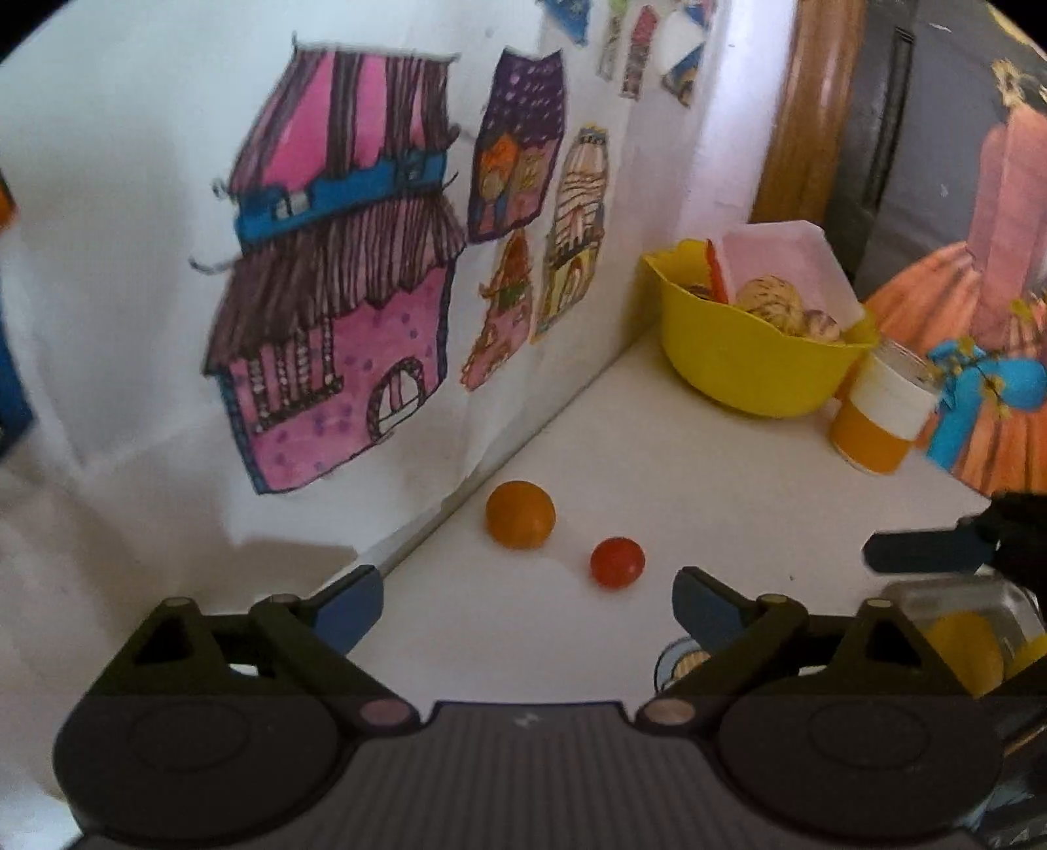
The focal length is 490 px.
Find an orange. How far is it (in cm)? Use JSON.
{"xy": [521, 514], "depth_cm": 21.7}
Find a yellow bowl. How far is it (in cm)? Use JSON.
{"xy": [758, 370], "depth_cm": 32.8}
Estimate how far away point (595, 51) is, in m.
0.151
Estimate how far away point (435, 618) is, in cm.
18.8
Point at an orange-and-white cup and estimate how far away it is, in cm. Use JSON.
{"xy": [896, 391], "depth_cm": 30.7}
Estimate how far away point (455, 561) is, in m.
0.215
